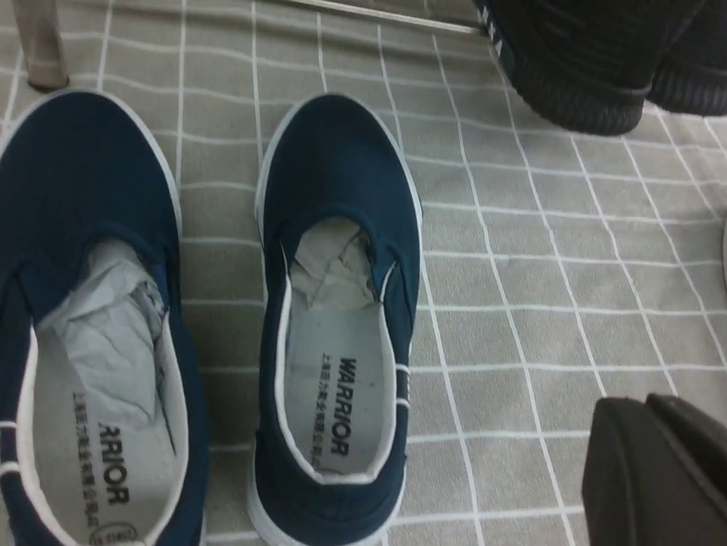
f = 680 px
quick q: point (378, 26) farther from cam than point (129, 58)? yes
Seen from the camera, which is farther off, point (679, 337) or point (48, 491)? Point (679, 337) is further.
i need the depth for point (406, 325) Maybe 31.5 cm.
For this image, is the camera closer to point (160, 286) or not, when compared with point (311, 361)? yes
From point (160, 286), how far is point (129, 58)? approx 22.3 cm
